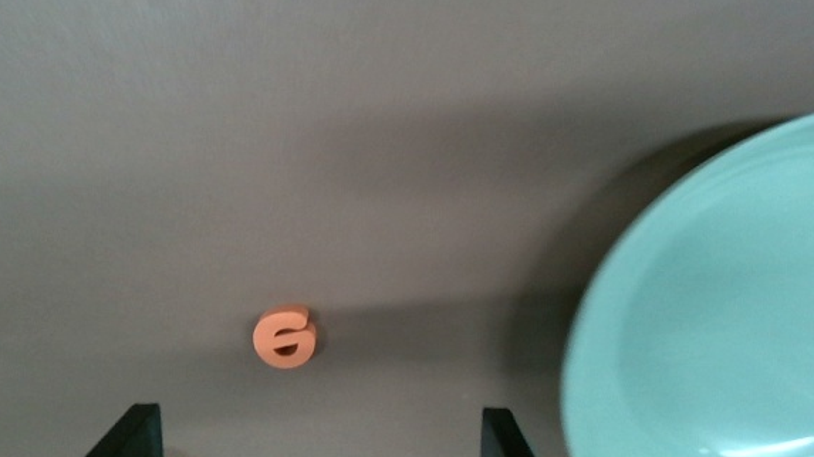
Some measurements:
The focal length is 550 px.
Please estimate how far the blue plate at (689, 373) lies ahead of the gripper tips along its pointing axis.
approximately 2.3 inches
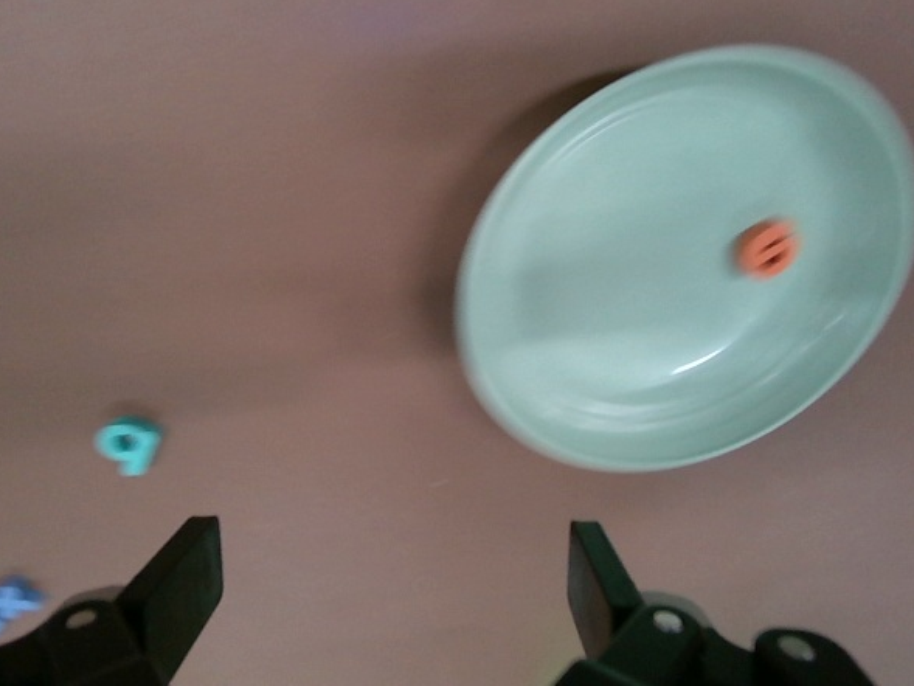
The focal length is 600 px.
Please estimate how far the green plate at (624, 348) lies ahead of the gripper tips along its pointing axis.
approximately 5.4 inches
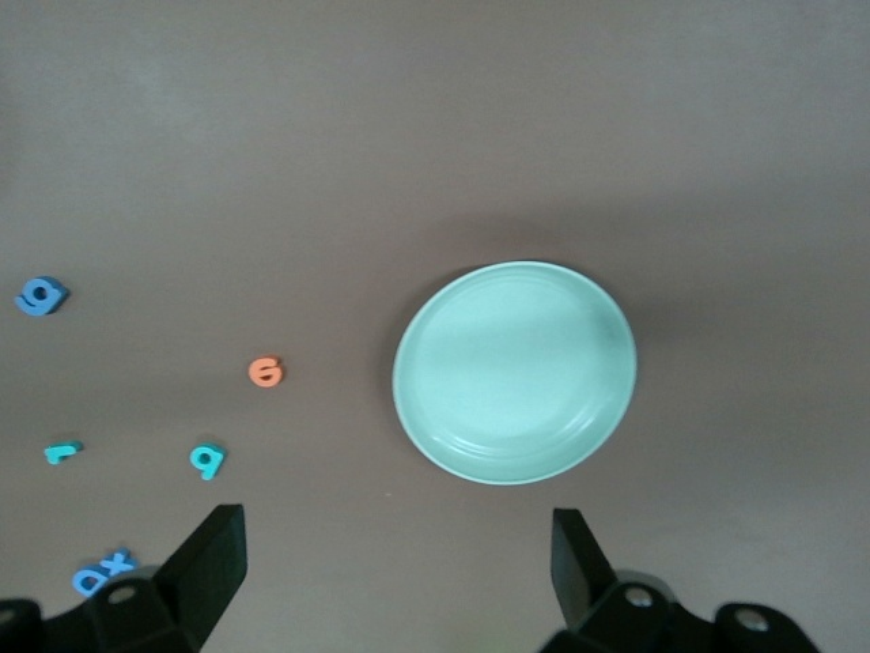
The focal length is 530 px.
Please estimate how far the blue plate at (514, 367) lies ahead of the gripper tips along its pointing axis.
approximately 11.2 inches
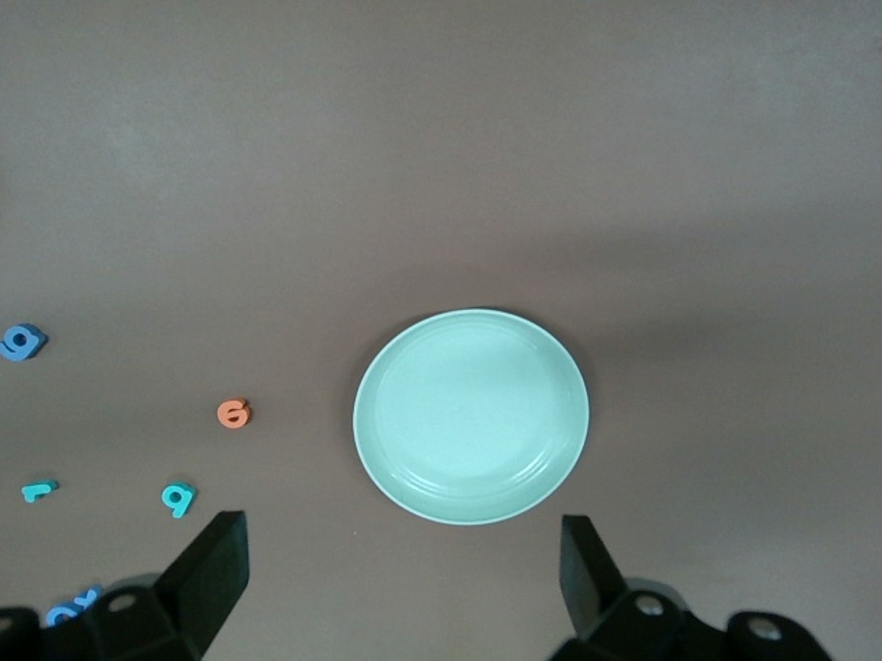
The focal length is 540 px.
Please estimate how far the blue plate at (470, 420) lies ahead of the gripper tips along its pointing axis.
approximately 11.9 inches
